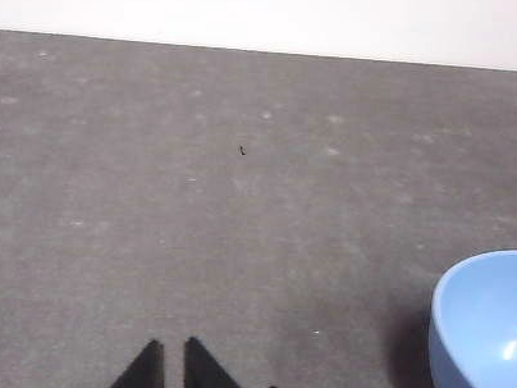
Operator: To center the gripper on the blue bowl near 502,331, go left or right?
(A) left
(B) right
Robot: (B) right
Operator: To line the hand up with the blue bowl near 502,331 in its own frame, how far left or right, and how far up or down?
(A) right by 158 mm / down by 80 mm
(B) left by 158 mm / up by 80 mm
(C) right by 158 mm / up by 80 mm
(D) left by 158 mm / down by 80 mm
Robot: (A) right by 158 mm / down by 80 mm
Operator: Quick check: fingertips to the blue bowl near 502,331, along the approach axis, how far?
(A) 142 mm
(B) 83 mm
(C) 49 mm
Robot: (A) 142 mm
